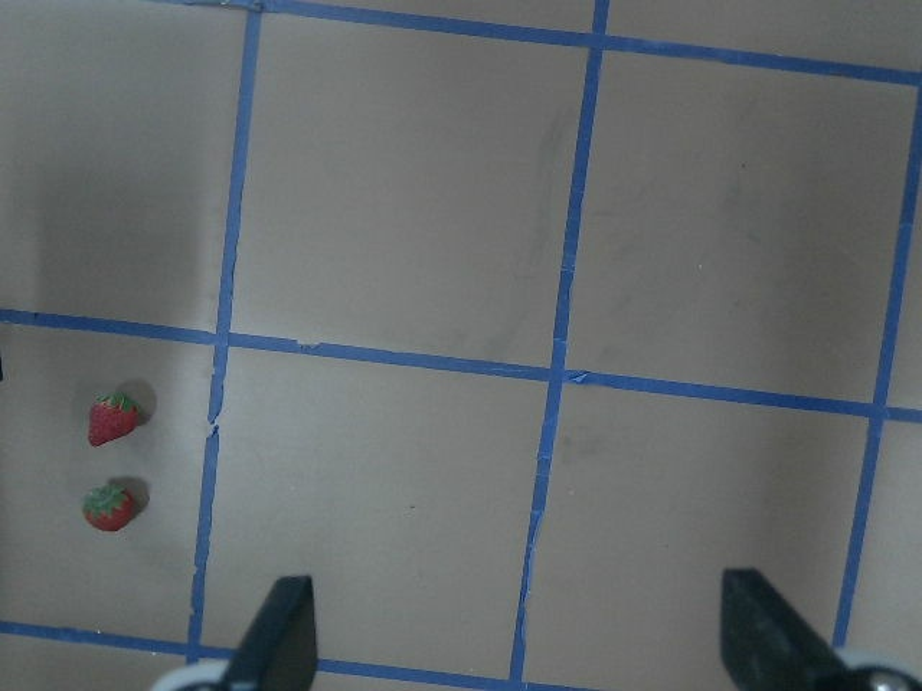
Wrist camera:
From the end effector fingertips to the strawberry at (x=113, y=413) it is 0.39 meters.
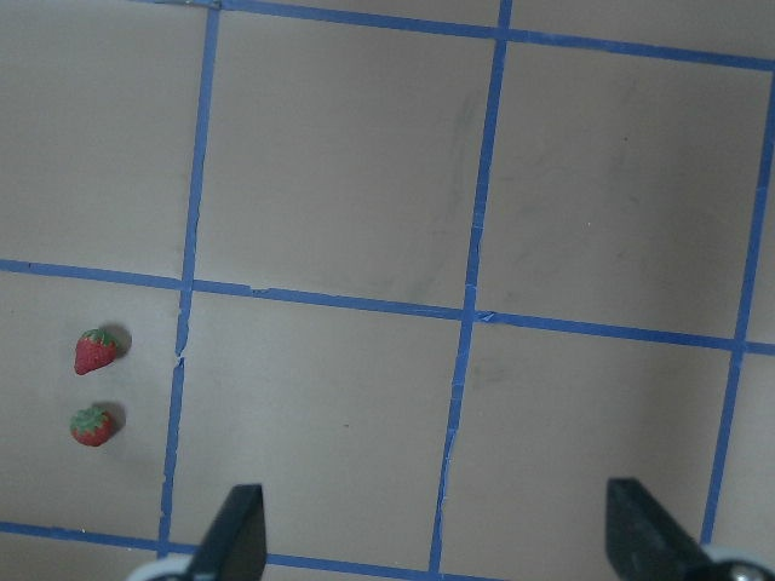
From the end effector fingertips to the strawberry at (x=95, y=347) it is 0.39 meters.
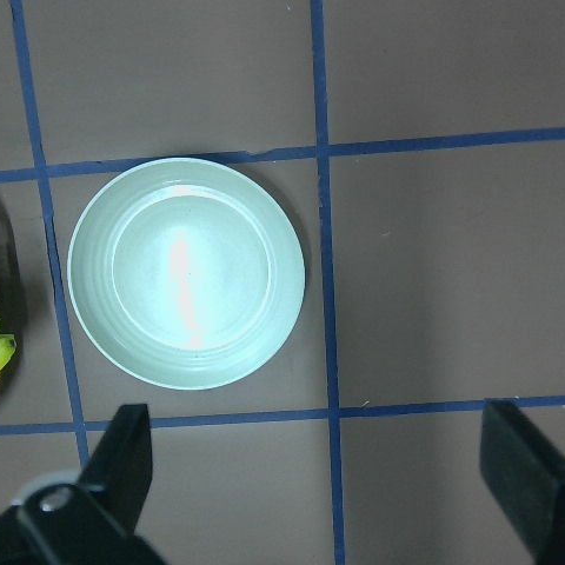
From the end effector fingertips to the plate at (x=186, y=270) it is 0.33 meters.
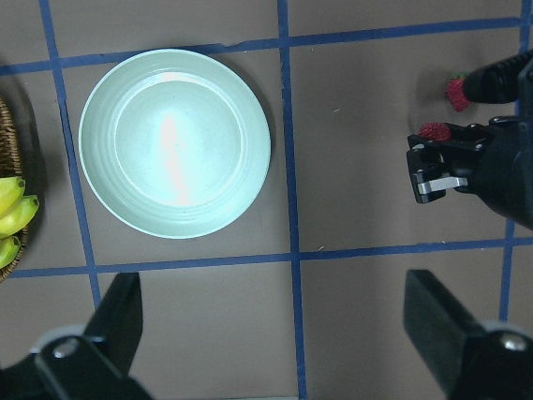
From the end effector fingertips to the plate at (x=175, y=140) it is 0.32 meters.
